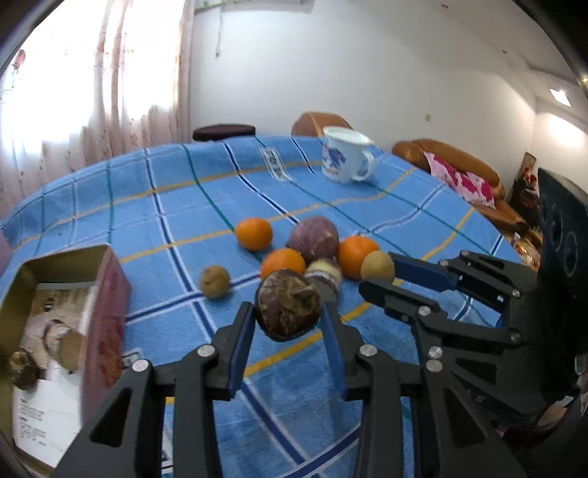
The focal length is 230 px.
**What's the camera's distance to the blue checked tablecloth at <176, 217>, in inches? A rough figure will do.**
11 in

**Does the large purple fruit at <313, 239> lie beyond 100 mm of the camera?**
yes

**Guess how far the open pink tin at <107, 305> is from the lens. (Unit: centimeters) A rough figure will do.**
12 cm

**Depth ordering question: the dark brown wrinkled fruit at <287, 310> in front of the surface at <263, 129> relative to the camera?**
yes

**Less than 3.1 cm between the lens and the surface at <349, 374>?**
no

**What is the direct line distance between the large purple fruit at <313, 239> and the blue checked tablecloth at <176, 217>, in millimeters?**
189 mm

